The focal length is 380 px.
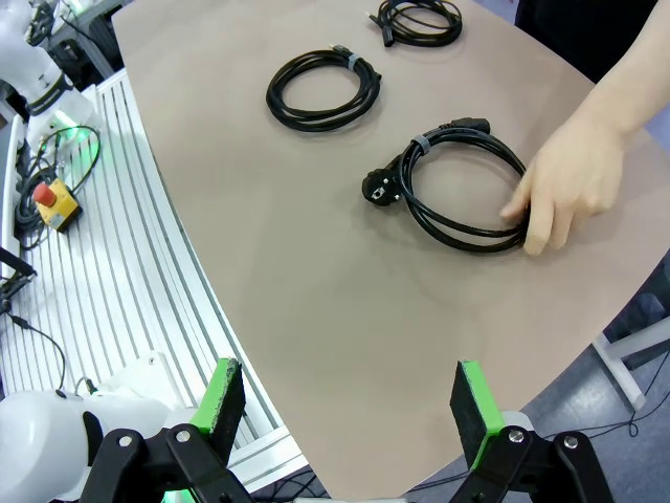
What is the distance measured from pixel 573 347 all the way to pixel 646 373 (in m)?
1.173

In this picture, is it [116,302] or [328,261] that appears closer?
[328,261]

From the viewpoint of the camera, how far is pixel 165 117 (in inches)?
19.69

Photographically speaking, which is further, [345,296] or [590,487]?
[345,296]

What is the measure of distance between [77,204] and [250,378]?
20.25 inches

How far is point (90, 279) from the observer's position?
0.582 metres

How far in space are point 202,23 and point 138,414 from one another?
0.690 m

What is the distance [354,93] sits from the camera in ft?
1.513

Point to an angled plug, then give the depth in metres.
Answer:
[379, 189], 0.374 metres

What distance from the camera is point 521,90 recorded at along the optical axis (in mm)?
436

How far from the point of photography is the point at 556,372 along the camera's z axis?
0.300m

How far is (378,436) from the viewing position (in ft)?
0.987

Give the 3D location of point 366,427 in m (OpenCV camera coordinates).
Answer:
(0.025, 0.144, 0.306)

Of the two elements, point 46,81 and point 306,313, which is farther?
point 46,81

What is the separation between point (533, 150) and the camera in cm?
39.5

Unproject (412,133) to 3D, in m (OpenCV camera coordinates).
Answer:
(0.089, -0.149, 0.423)

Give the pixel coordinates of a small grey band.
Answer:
(353, 62)

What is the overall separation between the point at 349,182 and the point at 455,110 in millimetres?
171

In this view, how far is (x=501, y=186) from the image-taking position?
15.02 inches
